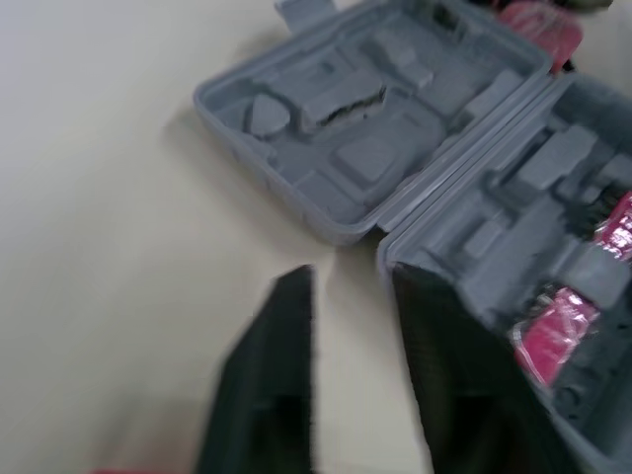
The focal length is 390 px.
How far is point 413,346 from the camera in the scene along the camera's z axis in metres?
0.078

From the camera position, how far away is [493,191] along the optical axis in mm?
201

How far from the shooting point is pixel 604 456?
0.461 feet

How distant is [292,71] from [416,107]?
7.7cm

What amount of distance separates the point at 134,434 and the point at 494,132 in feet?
0.735

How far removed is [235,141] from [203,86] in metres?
0.044

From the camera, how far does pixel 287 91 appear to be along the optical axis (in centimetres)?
22.5

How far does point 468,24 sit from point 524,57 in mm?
47

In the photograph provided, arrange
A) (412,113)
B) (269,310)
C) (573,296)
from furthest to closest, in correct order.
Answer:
(412,113) > (573,296) > (269,310)

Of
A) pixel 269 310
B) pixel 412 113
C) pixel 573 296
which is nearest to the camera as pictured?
pixel 269 310

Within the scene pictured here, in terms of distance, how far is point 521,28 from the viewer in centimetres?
27.5

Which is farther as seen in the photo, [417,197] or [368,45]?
[368,45]

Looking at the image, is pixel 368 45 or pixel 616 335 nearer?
pixel 616 335

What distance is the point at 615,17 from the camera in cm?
30.8

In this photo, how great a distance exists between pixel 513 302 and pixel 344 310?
7.6 centimetres

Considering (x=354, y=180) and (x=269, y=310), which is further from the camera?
(x=354, y=180)

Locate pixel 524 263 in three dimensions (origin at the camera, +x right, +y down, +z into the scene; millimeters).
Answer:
(96, 12, 183)

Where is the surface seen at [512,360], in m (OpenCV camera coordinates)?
(0.031, 0.020, 0.064)

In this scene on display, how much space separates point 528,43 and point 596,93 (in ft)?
0.169

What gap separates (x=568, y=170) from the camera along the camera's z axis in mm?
211

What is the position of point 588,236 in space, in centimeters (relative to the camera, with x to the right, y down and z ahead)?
(13.1, -0.1, 19.0)

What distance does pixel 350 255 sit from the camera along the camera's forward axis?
0.180 metres

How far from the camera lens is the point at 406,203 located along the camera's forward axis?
0.185 metres
